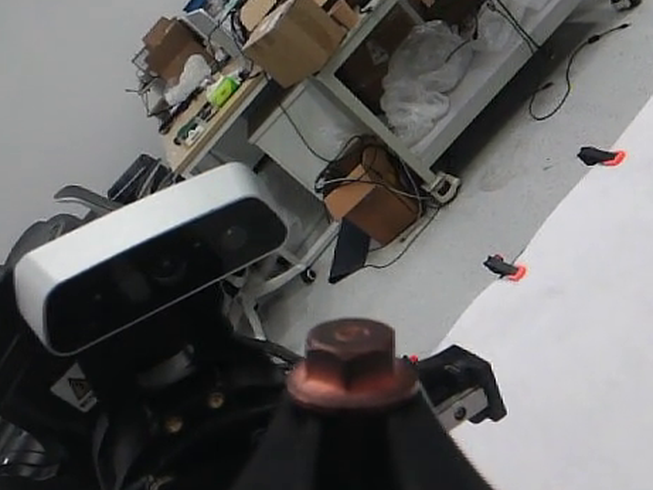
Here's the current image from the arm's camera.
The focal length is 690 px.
[INFO] the point at <315, 404> depth: 10 centimetres.
[INFO] measured depth of the point at <526, 194>: 200 centimetres.
[INFO] more distant of the point at <43, 23> / the point at <411, 92>: The point at <43, 23>.
[INFO] the point at <315, 404> to the point at <43, 23> straight line: 374 centimetres.
[INFO] the point at <412, 4> to the point at <411, 92> dist: 40 centimetres.
[INFO] farthest of the point at <412, 4> and the point at <38, 402>: The point at <412, 4>.
